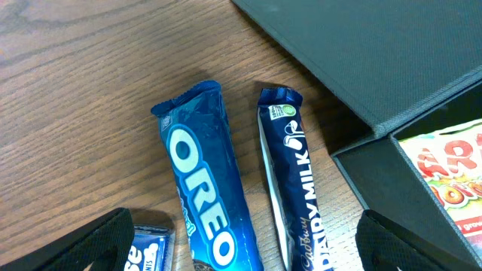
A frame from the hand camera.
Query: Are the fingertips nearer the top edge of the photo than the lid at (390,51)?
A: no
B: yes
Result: A: no
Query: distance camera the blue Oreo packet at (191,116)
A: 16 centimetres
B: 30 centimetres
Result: A: 16 centimetres
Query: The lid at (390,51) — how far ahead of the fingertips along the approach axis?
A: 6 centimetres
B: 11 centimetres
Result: A: 6 centimetres
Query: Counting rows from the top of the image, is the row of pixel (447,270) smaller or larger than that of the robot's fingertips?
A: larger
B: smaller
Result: A: larger
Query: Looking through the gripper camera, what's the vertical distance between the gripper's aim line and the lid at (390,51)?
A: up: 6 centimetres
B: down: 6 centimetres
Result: A: up: 6 centimetres
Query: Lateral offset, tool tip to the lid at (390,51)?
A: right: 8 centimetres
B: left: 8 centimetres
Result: A: right: 8 centimetres
